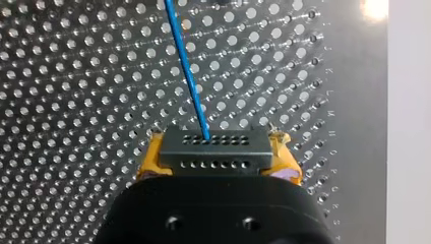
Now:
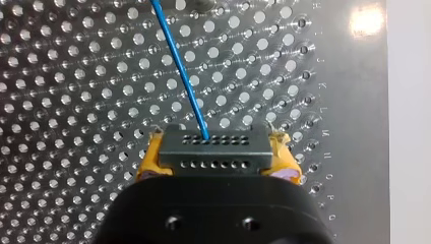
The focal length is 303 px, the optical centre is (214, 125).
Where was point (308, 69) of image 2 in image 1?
[317, 56]
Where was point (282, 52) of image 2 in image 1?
[293, 40]
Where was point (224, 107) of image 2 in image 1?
[240, 89]
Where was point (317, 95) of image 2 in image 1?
[324, 79]
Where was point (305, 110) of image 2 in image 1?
[313, 94]
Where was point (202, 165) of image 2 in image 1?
moved
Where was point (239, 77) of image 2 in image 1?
[254, 63]
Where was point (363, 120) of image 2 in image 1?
[365, 102]
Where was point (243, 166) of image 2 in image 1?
moved
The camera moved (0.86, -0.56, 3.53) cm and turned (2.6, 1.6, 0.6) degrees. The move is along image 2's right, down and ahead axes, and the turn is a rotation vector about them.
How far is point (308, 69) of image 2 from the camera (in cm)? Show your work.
In image 1: (317, 56)
Lens distortion: small
With the camera's turn undone = (317, 56) rotated by (-2.6, -1.6, -0.6) degrees = (306, 70)
Parallax in x = 306 − 308 = -2 px, too small to triangulate
Estimated depth ≈ 24.6 cm
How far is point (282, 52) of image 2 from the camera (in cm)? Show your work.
In image 1: (293, 40)
Lens distortion: small
With the camera's turn undone = (293, 40) rotated by (-2.6, -1.6, -0.6) degrees = (282, 54)
Parallax in y = 54 − 52 = 2 px, too small to triangulate
Estimated depth ≈ 24.5 cm
